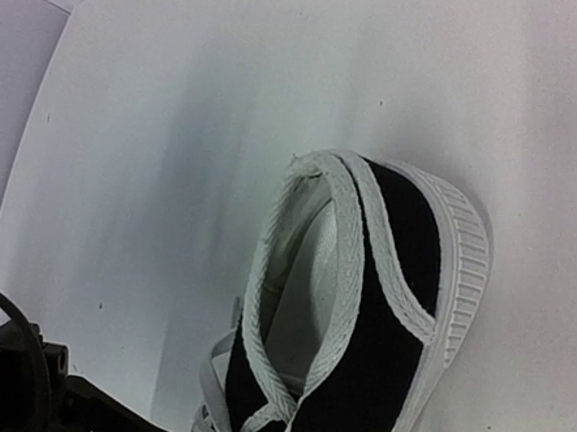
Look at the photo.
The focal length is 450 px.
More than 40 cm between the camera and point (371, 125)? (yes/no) No.
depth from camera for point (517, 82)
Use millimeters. Around 182 mm.
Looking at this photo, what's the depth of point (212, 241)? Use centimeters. Around 26.5 cm.
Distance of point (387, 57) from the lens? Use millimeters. Around 227 mm.
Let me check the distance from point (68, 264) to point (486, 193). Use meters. Around 0.344 m.
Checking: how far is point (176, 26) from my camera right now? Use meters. Around 0.365 m.
